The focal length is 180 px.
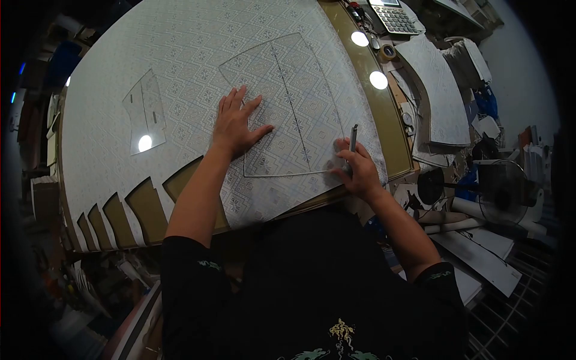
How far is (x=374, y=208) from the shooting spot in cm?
38.2

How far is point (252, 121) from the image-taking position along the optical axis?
42.4 centimetres

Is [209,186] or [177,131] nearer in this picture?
[209,186]

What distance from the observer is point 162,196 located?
43.9 centimetres

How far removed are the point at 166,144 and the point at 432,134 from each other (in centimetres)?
75.5

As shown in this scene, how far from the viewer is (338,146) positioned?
1.386ft

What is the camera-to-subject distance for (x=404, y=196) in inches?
52.95

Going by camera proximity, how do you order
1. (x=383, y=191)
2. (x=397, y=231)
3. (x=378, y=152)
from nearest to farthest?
(x=397, y=231), (x=383, y=191), (x=378, y=152)

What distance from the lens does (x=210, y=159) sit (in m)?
0.35

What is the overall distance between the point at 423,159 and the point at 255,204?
51.0 centimetres

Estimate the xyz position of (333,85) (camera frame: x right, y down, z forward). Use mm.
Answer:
(124, -231, 422)

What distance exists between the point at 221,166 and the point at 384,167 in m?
0.39

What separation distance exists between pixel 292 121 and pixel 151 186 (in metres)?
0.44

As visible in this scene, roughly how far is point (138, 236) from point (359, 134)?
74.0 centimetres

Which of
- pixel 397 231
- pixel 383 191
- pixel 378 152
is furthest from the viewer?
pixel 378 152

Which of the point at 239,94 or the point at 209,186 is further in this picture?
the point at 239,94

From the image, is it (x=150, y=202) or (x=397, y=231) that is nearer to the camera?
(x=397, y=231)

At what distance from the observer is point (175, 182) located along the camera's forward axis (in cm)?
43.9

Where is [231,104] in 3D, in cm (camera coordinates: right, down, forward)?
(-12.5, -16.6, 39.6)

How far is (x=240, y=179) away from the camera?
0.44 meters

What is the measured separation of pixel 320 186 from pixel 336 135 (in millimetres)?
131

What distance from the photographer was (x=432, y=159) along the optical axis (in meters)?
0.45

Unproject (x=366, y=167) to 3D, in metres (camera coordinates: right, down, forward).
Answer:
(0.177, -0.016, 0.372)
